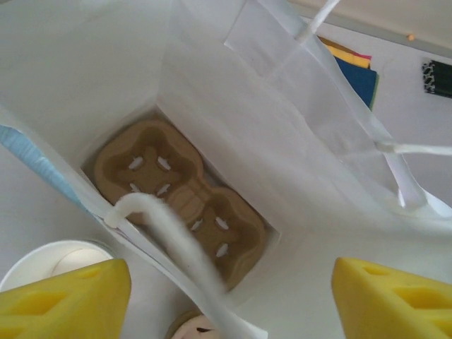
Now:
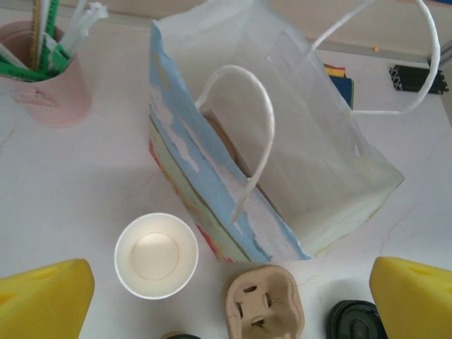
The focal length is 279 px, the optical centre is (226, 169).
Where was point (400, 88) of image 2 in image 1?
[432, 91]
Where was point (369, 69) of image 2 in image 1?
[398, 62]
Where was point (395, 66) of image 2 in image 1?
[431, 62]
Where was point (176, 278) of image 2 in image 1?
hidden
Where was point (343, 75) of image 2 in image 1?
[367, 66]
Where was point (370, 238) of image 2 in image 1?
hidden
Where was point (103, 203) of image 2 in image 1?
[29, 199]
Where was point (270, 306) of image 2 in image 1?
out of view
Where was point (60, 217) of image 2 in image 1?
out of view
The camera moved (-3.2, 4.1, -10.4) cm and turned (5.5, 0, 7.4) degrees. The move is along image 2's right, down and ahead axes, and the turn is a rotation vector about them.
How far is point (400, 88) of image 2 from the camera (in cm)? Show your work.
Match in image 1: (432, 91)
Lens distortion: small
Without the rotation = (432, 91) rotated by (-5.5, 0, -7.4) degrees = (417, 94)
Parallax in x = 417 − 400 = 17 px
Pixels from centre = 417 − 226 = 191 px
Depth = (focal length × move right − pixels from centre × move ahead) ÷ parallax = (279 × (-3.2) − 191 × (-10.4)) ÷ 17 = (-892.8 − (-1986.4)) ÷ 17 = 1093.6 ÷ 17 = 64.3 cm
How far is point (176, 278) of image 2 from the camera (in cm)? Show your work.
Match in image 1: hidden, so can't triangulate
Depth by eye ≈ 32.9 cm
